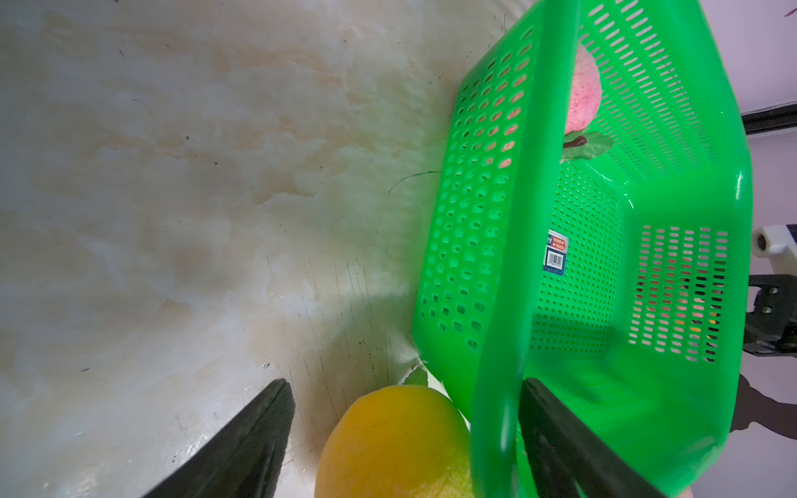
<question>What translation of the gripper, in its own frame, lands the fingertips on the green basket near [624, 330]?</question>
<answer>26.5 cm to the right, then 15.1 cm down, then 18.7 cm forward</answer>
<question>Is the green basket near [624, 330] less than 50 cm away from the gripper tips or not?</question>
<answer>Yes</answer>
